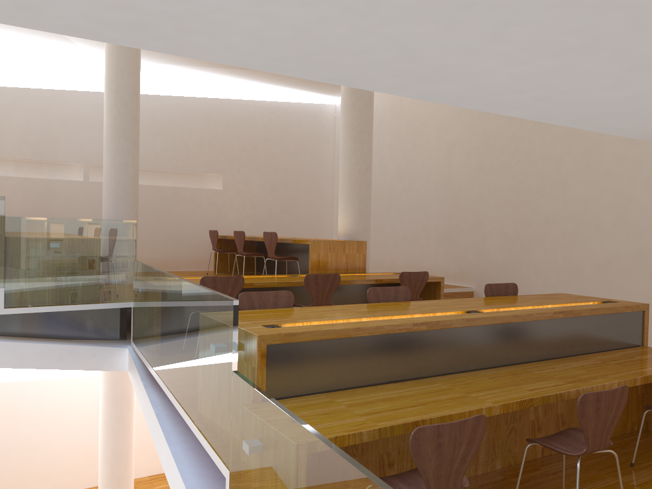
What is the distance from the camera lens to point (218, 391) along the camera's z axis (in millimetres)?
2712

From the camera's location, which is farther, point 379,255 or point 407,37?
point 379,255

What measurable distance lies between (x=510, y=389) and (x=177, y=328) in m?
2.00

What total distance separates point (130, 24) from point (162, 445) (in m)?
3.71

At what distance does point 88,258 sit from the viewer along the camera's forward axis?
5.11 m

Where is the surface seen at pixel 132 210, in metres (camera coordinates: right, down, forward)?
(-2.42, -0.43, 7.06)

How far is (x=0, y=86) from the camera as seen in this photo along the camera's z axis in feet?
25.9

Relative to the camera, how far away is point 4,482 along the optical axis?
8.07 metres

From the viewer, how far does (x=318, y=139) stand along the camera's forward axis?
10.5 metres

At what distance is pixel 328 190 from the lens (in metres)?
10.7

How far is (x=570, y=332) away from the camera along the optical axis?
3.76 meters

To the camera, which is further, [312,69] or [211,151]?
[211,151]

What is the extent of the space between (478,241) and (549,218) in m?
1.14

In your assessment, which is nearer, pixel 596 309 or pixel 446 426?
pixel 446 426

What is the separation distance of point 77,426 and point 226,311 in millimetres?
7240

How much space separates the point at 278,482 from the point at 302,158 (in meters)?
8.72

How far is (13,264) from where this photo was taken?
4764 millimetres

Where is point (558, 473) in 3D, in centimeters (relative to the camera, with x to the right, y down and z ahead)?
(138, 135, 334)

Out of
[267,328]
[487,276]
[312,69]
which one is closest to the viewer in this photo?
[312,69]

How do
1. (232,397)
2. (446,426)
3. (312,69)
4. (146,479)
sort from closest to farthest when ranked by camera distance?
(312,69) → (446,426) → (232,397) → (146,479)

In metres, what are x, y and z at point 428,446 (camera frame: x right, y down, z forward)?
(0.38, 0.75, 2.09)

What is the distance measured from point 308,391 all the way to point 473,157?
5686mm

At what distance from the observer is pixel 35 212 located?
8176mm
